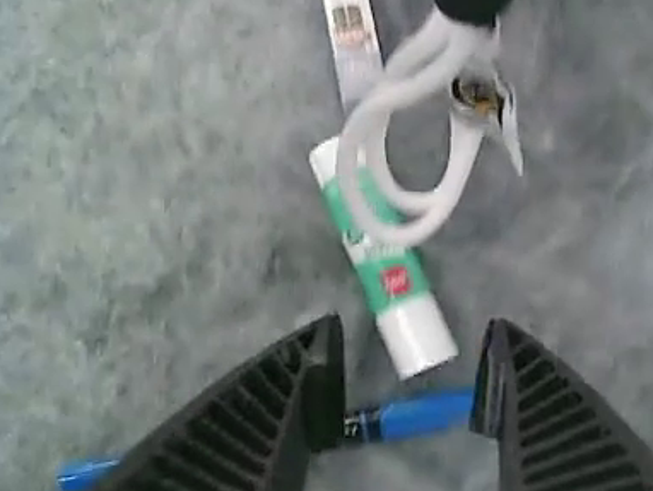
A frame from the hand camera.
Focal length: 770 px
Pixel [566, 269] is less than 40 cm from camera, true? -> Yes.
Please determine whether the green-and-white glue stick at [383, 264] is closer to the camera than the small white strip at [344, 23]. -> Yes.
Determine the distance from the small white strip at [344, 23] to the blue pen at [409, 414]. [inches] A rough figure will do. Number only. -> 6
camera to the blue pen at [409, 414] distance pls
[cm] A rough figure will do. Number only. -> 25
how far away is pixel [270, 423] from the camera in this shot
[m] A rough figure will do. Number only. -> 0.11
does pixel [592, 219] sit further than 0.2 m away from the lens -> Yes.
